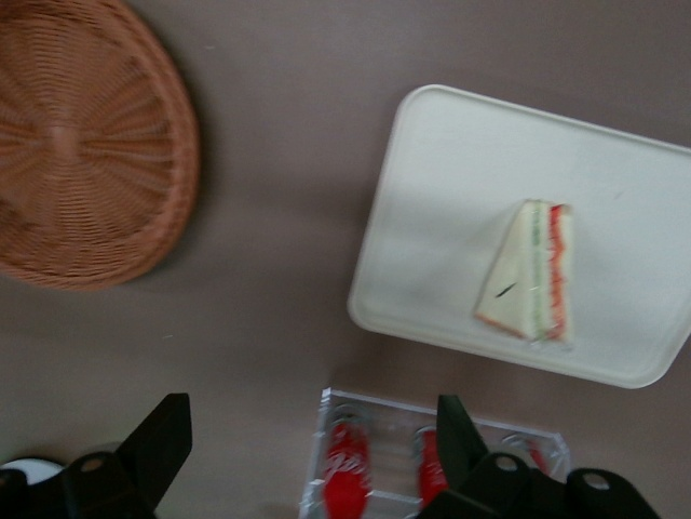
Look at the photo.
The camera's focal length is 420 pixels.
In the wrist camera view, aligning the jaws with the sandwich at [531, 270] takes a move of 19.0 centimeters right and 0.7 centimeters up.
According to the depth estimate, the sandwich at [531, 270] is 40.1 centimeters from the camera.
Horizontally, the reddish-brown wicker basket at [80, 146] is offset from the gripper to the left.
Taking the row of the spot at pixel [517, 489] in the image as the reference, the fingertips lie above it.
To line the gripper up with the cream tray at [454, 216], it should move 12.4 centimeters right and 5.6 centimeters up.
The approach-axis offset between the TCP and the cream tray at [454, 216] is 28.7 centimeters.
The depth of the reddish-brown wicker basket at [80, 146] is 41.7 centimeters.
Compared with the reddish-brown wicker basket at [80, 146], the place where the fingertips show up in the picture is lower.
